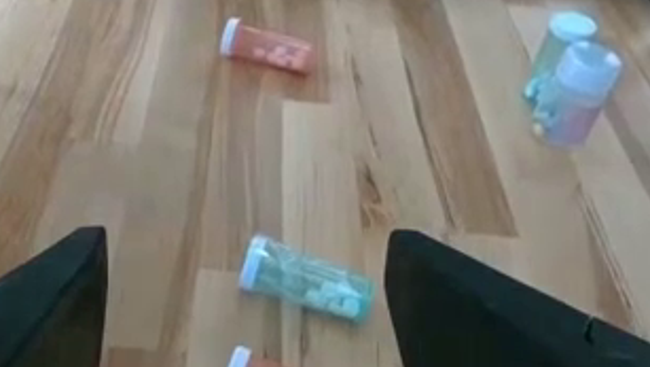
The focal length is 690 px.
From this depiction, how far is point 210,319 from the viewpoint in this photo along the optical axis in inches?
12.98

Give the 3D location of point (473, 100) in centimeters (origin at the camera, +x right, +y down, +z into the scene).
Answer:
(9.6, -5.6, 48.4)

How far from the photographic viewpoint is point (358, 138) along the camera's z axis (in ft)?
1.440

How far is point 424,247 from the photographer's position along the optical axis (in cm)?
10.3

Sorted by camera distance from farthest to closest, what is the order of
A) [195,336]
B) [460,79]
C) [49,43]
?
[460,79] → [49,43] → [195,336]

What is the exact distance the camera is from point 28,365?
0.064 m

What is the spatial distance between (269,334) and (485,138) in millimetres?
205

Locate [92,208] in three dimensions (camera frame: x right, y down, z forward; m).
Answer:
(-0.127, 0.014, 0.361)

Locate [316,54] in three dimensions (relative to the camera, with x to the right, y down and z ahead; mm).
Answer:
(-8, -92, 494)

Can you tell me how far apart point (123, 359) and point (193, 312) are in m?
0.041

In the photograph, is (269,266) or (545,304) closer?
(545,304)

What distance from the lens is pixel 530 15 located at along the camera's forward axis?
0.575 metres

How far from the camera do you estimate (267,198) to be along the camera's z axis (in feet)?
1.278

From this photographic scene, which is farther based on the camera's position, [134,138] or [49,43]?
[49,43]

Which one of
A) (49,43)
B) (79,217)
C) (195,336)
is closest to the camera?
(195,336)

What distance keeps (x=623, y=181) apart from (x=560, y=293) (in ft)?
0.354

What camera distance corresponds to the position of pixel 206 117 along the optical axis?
42.7 centimetres

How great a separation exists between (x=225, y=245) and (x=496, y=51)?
27.6 centimetres

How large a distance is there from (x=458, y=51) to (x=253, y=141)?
0.187 meters

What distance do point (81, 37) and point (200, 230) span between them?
19.4cm

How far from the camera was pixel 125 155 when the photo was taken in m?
0.393

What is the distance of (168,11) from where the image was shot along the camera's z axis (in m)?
0.503

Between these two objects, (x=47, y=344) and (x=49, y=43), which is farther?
(x=49, y=43)
